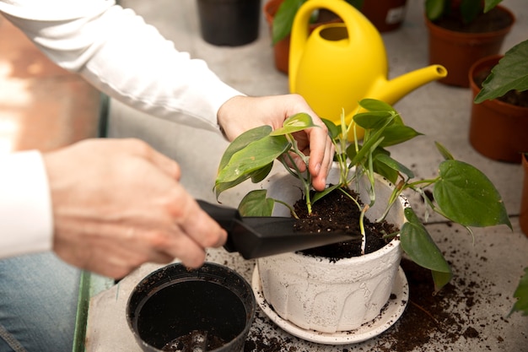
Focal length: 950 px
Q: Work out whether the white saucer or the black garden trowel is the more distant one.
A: The white saucer.
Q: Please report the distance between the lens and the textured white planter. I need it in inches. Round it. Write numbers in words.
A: Forty inches.
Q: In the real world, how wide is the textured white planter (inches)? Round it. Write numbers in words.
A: Seven inches.
